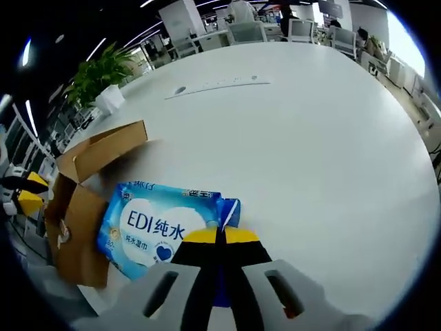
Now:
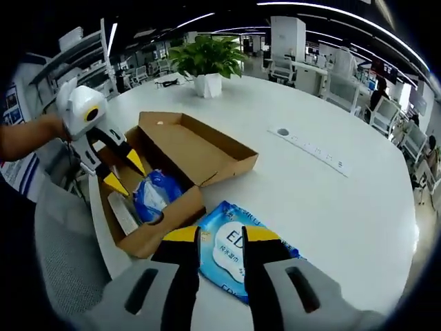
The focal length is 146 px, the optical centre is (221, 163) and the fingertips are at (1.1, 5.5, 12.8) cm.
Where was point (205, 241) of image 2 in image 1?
[117, 238]
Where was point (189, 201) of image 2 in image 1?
[82, 203]
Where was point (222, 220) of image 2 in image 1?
[122, 205]
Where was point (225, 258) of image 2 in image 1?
[134, 249]
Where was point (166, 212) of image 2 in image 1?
[68, 224]
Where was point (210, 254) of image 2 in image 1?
[123, 251]
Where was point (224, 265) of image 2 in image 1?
[137, 259]
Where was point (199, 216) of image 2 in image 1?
[104, 213]
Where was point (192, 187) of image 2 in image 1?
[76, 188]
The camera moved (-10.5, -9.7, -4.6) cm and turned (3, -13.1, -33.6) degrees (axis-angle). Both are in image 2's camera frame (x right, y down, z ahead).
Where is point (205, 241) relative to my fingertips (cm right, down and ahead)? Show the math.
Same point in image 1: (117, 238)
Lens distortion: too large to triangulate
Depth ≈ 19.8 cm
Right of the camera ≈ -2.4 cm
Down from the camera ≈ 11.7 cm
Offset = (right, down, depth) − fingertips = (-2.4, 11.7, 19.8) − (1.1, 5.5, 12.8) = (-3.5, 6.2, 7.0) cm
Would closing now pinch that exact spot? no
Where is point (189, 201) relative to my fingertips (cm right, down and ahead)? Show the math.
Same point in image 1: (82, 203)
Lens distortion: too large to triangulate
Depth ≈ 20.6 cm
Right of the camera ≈ -4.7 cm
Down from the camera ≈ 5.6 cm
Offset = (right, down, depth) − fingertips = (-4.7, 5.6, 20.6) − (1.1, 5.5, 12.8) = (-5.8, 0.1, 7.8) cm
Would closing now pinch that exact spot? no
